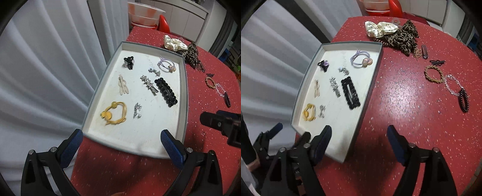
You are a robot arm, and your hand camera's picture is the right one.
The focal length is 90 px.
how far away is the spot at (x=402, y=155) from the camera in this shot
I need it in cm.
The depth is 6.8 cm.
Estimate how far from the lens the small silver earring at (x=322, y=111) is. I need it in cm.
Depth: 23.7 cm.
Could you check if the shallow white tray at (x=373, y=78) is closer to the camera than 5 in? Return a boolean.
false
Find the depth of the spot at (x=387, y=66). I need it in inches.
It's 8.3 in away.
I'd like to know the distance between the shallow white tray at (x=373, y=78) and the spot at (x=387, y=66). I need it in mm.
Looks like 61 mm.
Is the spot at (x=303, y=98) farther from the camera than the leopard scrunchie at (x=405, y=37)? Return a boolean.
true
